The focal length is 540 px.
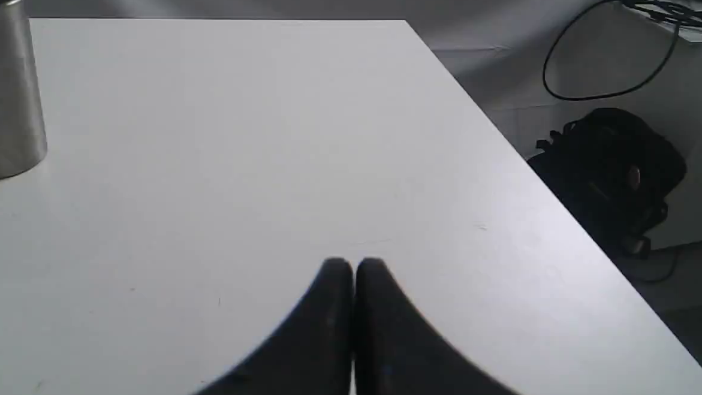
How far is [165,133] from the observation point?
1.477 ft

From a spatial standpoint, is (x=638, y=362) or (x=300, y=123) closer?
(x=638, y=362)

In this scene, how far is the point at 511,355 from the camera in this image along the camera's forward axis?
0.323 meters

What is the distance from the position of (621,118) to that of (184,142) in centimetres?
131.8

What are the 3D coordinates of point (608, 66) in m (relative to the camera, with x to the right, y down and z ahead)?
(0.731, -0.373, 1.525)

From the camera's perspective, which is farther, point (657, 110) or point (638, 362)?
point (657, 110)

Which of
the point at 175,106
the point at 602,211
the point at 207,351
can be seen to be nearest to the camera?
the point at 207,351

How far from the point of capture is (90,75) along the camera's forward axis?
0.506 meters

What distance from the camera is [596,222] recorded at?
140.5cm

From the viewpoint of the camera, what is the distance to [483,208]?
0.436 m

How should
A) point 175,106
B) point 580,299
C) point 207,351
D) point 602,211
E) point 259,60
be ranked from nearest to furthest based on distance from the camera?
point 207,351 → point 580,299 → point 175,106 → point 259,60 → point 602,211

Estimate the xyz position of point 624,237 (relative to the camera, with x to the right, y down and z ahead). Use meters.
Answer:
(0.693, 0.100, 1.371)

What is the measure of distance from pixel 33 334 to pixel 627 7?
1.591 m

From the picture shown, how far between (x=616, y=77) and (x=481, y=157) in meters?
1.221

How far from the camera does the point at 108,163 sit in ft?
1.334

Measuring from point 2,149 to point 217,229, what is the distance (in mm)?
158

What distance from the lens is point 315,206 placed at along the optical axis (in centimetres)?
40.5

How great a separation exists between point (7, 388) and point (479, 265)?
28.7cm

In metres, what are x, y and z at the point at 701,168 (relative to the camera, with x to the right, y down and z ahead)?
(0.913, -0.075, 1.408)

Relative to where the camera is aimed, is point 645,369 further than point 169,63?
No

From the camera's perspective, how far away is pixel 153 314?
0.307m

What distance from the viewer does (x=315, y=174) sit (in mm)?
437

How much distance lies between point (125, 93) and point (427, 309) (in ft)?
1.112
